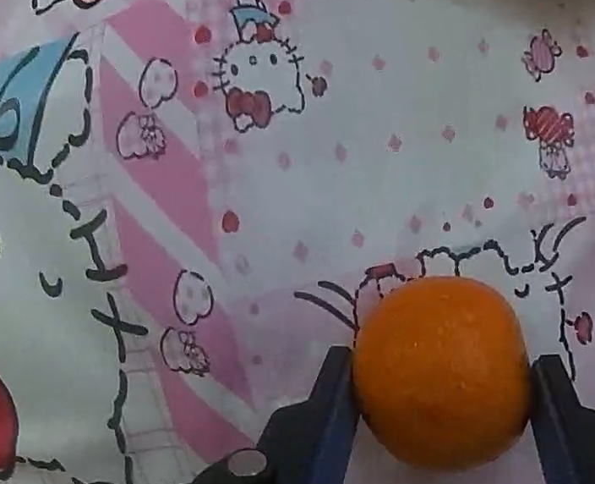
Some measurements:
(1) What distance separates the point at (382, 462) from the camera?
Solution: ~13.1 cm
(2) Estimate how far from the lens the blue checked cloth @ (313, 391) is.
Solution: There isn't a blue checked cloth in this view.
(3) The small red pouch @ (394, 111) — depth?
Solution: I can't answer that: there isn't a small red pouch in the photo.
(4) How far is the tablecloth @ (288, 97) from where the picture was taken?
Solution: ~13.5 cm
